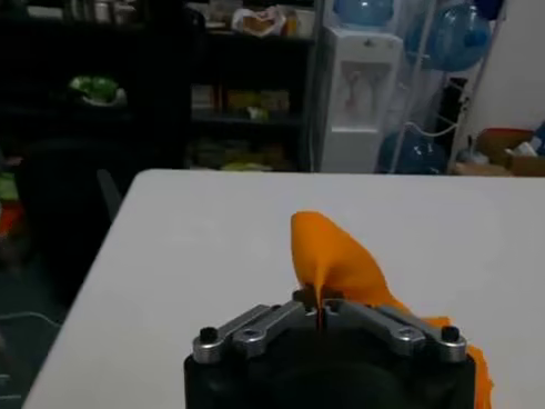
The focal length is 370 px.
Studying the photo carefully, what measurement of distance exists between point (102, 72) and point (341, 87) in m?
1.119

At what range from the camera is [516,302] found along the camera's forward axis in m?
0.429

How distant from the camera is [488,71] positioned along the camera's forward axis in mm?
2029

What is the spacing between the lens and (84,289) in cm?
42.5

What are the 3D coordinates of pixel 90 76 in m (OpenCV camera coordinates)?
(-0.815, -0.575, 1.697)

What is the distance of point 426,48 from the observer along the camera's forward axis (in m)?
1.583

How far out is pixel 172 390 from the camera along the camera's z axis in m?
0.331

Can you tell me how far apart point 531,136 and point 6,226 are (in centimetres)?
280.5

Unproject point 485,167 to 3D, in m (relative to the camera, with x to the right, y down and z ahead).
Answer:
(1.178, -0.205, 1.923)

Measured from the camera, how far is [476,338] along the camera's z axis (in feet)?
1.260

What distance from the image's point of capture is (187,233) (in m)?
0.514

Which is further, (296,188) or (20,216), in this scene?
(20,216)

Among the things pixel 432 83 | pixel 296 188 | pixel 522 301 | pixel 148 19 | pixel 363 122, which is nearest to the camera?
pixel 522 301

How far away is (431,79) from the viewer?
2.006 metres

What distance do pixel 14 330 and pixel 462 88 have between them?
221.5cm

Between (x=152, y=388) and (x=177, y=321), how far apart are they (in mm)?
73

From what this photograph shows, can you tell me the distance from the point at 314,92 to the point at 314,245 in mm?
1677

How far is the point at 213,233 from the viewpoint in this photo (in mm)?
517

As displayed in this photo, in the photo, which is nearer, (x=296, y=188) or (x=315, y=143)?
(x=296, y=188)

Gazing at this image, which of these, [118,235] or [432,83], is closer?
[118,235]

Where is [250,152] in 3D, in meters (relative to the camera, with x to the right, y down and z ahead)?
(-0.118, -0.282, 2.023)

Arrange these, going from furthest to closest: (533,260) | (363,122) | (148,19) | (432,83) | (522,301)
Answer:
(432,83) > (363,122) > (148,19) > (533,260) > (522,301)

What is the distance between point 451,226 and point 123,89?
1556 millimetres
